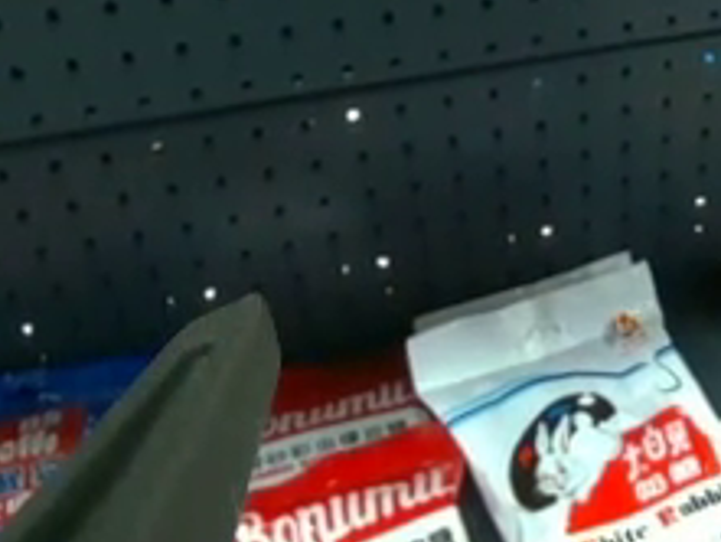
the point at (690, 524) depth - 48.5 centimetres
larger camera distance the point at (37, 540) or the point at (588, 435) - the point at (588, 435)
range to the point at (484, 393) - 54.8 centimetres
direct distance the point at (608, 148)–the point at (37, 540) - 54.9 centimetres
